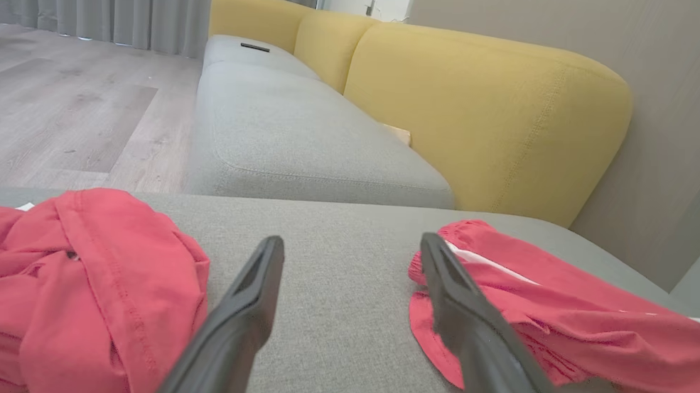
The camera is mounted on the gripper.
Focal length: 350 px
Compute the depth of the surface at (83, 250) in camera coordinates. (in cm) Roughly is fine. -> The camera is 19 centimeters from the surface at (83, 250).
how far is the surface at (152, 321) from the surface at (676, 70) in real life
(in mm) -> About 1042 millimeters apart.
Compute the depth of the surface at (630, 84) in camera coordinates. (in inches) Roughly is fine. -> About 32 inches.
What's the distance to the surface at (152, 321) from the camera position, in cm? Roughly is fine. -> I'd estimate 18 centimeters.
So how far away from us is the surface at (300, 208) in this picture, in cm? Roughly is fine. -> 44 centimeters.
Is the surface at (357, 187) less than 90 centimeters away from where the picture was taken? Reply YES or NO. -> YES
